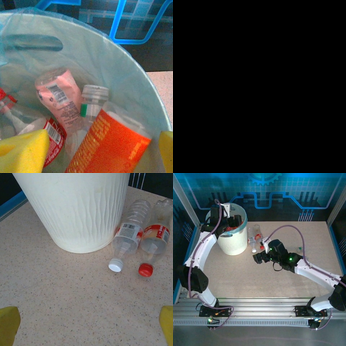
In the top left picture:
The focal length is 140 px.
Can you confirm the pink-labelled bottle near (59,99) lies to the right of the end effector? Answer: no
Compute the x-y correction (end-effector frame, no approach) needed to point the gripper at the bin near (105,57). A rough figure will do. Answer: right: 2 millimetres, then up: 23 millimetres
Would the hand remain short of the pink-labelled bottle near (59,99) following a 200 millimetres forward move along its axis? Answer: no
How far ahead of your fingertips is the bin near (105,57), counting only the way the gripper faces? A rough figure will do. Answer: 113 millimetres
